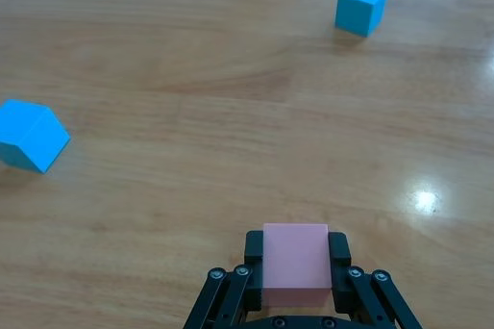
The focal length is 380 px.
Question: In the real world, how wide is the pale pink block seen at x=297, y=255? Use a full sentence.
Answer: The width across the pale pink block seen at x=297, y=255 works out to 2.8 centimetres.

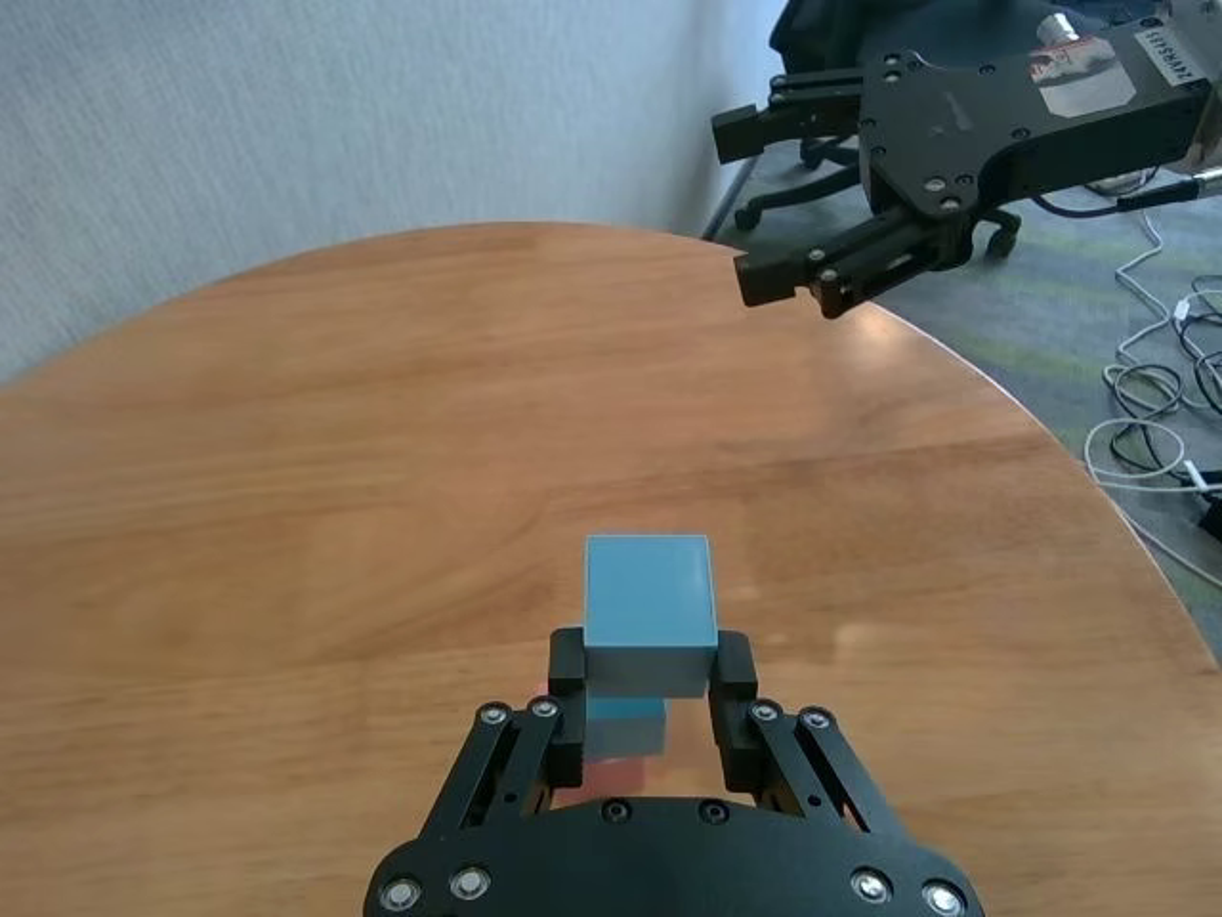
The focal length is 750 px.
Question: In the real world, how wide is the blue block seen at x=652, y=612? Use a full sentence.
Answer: The width across the blue block seen at x=652, y=612 works out to 2.9 centimetres.

